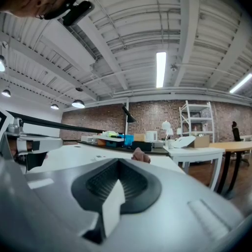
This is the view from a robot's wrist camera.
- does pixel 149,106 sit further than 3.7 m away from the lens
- No.
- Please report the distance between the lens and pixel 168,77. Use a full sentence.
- Pixel 168,77 has a depth from the camera of 2.24 m.
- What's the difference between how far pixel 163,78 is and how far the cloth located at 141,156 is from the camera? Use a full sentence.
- Along the optical axis, pixel 163,78 lies beyond the cloth located at 141,156 by 1.36 m.
